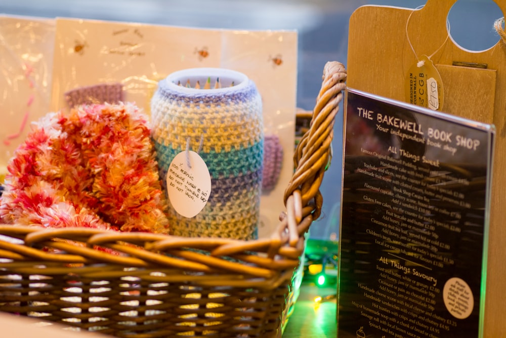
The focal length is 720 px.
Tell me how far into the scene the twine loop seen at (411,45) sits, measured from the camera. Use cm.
~56.3 cm
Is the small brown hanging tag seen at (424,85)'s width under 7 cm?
yes
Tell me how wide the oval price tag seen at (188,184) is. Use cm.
~3.5 cm
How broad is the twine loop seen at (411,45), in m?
~0.033 m
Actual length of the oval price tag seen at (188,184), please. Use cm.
~5.3 cm
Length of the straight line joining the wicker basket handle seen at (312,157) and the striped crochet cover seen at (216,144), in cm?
~9.1 cm
